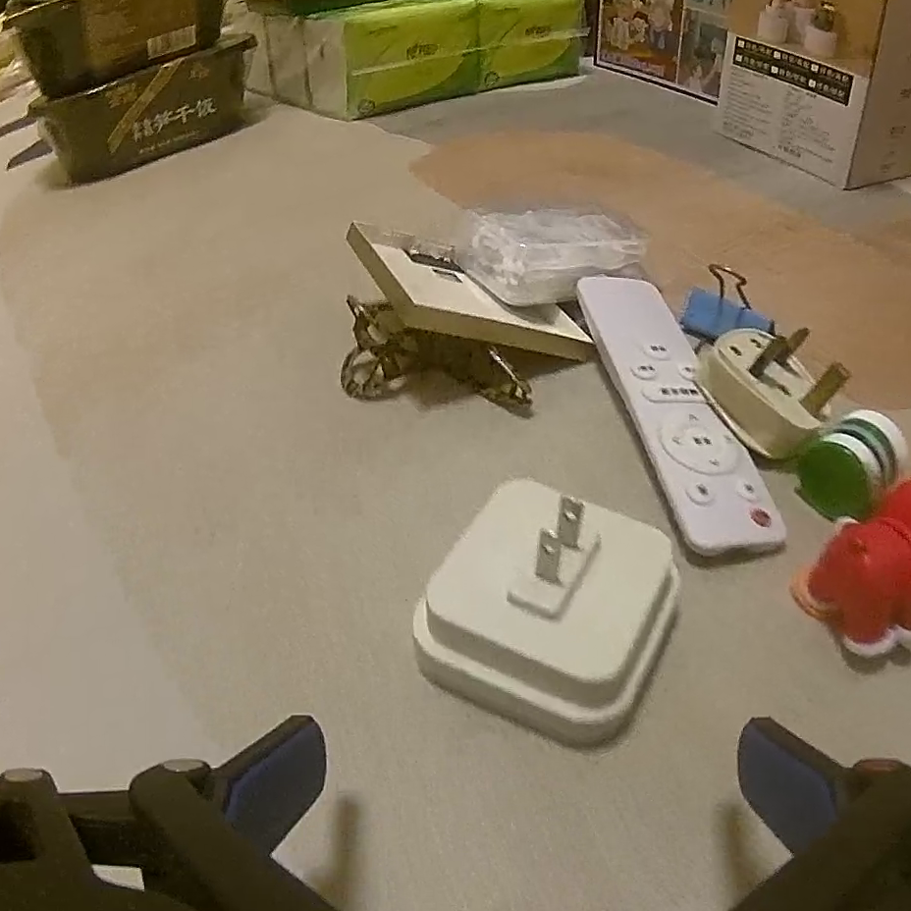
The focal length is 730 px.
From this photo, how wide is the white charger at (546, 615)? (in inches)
2.5
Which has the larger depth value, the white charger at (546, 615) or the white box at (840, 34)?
white box
